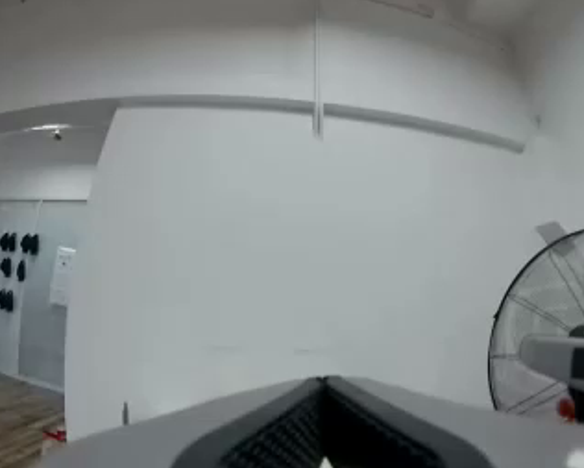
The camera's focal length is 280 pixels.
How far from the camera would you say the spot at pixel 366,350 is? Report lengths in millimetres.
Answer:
1005 millimeters.
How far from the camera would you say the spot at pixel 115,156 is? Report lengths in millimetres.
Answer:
1186 millimeters.
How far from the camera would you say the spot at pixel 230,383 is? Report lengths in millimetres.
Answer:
950 millimeters.
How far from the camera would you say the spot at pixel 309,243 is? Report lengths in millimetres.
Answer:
1113 millimeters.
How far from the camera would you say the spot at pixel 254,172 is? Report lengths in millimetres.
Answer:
1187 millimeters.
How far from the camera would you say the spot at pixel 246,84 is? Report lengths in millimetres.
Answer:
1261 millimeters.
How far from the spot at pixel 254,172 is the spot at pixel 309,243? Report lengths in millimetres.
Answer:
388 millimeters.
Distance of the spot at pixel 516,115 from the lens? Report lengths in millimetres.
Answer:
1369 millimeters.
